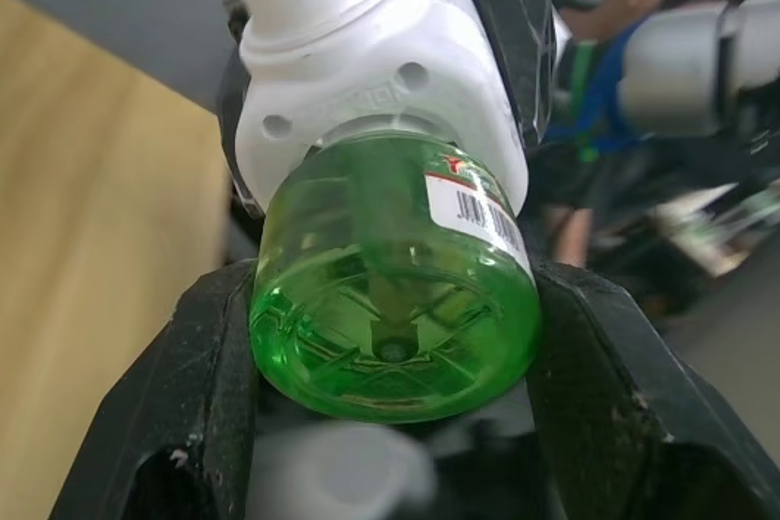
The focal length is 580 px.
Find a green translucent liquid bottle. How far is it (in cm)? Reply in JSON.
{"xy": [395, 313], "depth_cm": 7.8}
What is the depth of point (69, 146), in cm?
42.3
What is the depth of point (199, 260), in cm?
43.6
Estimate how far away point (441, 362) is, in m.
0.083
